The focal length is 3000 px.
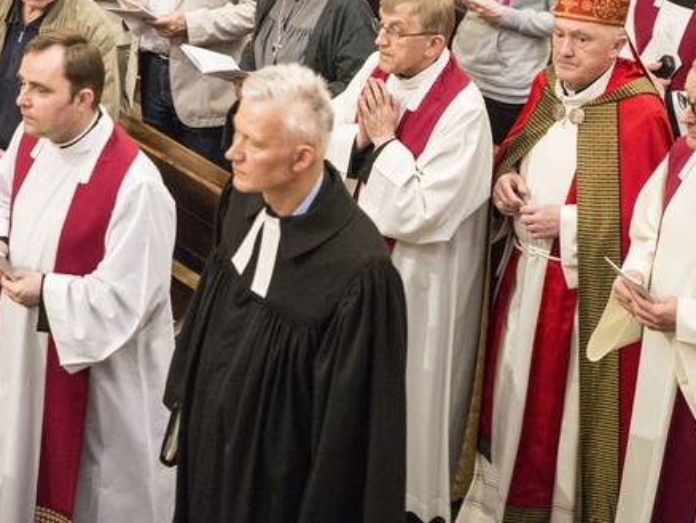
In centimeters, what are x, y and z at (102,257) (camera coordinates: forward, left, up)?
(816, 67, 1)

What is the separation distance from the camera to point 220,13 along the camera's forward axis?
446 inches

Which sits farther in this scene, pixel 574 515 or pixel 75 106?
pixel 574 515

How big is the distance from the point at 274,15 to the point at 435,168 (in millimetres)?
1701

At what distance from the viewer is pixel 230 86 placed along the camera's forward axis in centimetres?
1156

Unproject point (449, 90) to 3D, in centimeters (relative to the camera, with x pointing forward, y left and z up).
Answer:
(915, -31, 52)

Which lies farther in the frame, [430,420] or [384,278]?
[430,420]

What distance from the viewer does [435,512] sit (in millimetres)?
10021

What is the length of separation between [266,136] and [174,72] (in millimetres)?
4961

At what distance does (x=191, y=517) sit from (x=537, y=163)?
232 cm

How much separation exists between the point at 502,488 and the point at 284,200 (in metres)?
2.85

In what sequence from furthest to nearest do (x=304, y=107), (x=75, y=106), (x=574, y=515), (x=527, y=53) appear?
(x=527, y=53) → (x=574, y=515) → (x=75, y=106) → (x=304, y=107)

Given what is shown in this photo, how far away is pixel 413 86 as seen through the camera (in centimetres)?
919

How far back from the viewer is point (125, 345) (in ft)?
27.2

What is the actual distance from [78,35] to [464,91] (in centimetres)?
144

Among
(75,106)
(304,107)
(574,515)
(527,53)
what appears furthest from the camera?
(527,53)

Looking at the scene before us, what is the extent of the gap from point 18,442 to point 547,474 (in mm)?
1906

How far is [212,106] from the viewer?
1159 centimetres

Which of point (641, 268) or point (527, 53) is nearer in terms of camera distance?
point (641, 268)

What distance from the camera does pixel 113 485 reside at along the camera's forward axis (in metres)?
8.61

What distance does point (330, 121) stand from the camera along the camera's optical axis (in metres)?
6.89

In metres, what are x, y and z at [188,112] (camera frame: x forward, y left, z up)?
(11.66, 0.62, 0.58)

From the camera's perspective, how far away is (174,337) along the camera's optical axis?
8.99 meters
